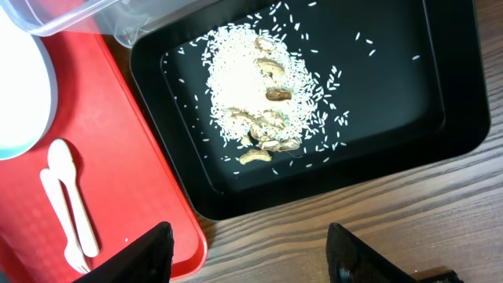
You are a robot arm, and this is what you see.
the white plastic fork near <74, 255> forward distance from tips along the approach axis - 166 mm
gap fingertips the white plate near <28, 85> - 317 mm
alignment offset from the tool axis to the black tray near <414, 101> - right by 155 mm, up by 5 mm
fingertips to the red tray near <134, 199> - 254 mm
